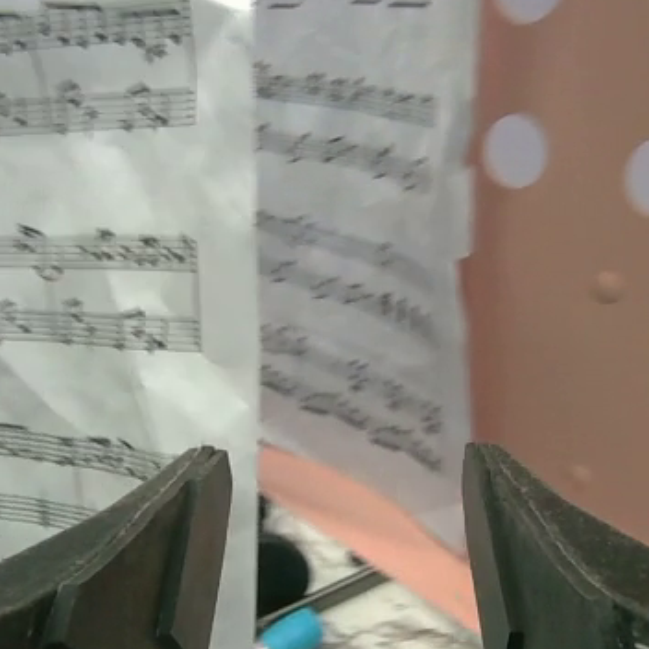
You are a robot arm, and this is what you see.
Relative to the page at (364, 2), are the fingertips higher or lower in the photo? Lower.
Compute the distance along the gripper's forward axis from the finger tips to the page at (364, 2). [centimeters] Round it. 14 cm.
